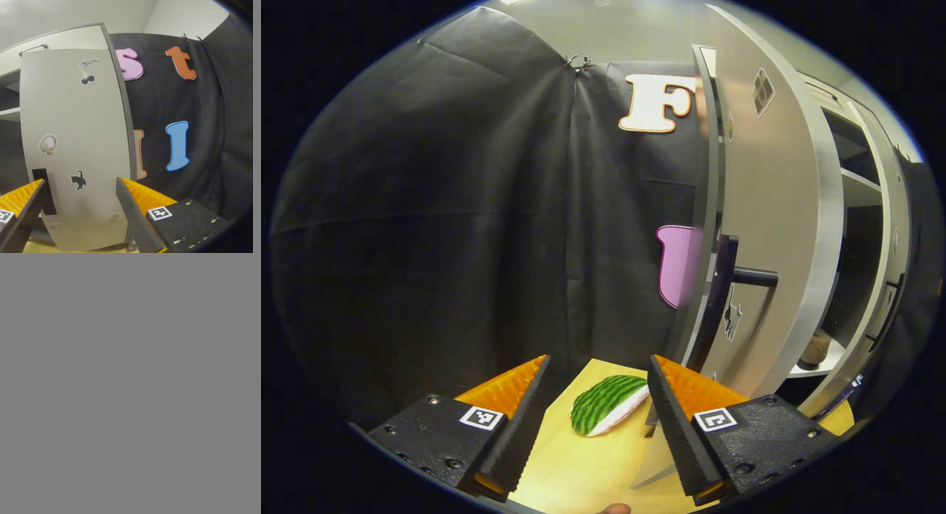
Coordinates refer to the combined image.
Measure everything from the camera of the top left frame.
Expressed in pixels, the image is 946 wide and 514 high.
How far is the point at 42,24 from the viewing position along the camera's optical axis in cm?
89.4

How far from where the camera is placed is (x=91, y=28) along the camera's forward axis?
14.25 inches

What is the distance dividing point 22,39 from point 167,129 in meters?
1.857

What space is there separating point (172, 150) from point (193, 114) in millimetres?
249

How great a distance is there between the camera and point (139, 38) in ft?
2.352

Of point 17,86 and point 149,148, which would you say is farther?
point 149,148

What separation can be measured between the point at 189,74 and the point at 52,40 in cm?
73.7

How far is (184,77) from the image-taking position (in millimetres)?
706

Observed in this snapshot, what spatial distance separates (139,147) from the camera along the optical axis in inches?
26.61

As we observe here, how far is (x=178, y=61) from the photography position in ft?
2.340

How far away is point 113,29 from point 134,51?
123.7cm

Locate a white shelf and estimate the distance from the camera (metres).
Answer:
(4, 114), 0.349 metres

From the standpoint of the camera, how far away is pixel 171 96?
0.694 metres

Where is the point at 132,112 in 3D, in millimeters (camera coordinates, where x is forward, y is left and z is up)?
(667, -33, 79)

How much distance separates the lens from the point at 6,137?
418 mm

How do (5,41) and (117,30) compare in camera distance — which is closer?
(5,41)

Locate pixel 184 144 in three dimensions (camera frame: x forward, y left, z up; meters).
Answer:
(0.704, -0.326, -0.110)

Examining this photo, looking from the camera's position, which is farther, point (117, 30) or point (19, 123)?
point (117, 30)
